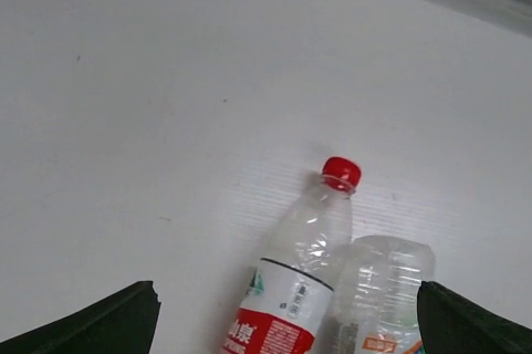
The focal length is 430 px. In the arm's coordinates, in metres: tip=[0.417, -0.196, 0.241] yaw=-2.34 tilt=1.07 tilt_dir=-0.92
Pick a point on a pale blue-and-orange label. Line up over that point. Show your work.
Pale blue-and-orange label: at (379, 336)
Going straight down, the gripper lands at: (226, 303)
Gap right in the picture ~ 0.106 m
Gap up in the picture ~ -0.026 m
Picture right, in the arm's axes = (cos(yaw), sin(yaw)) = (cos(-2.34), sin(-2.34)) = (-0.696, -0.718)
Picture up, in the arm's axes = (-sin(yaw), cos(yaw)) = (0.718, -0.696)
Move = gap right * picture right + gap up * picture up = 0.106 * (-0.696, -0.718) + (-0.026) * (0.718, -0.696) = (-0.092, -0.058) m
New position = tip + move = (0.417, -0.196) + (-0.092, -0.058) = (0.325, -0.254) m
Distance to move = sqrt((-0.092)**2 + (-0.058)**2) = 0.109 m
Lined up before the move (within 0.02 m)? 0.109 >= 0.02, so no
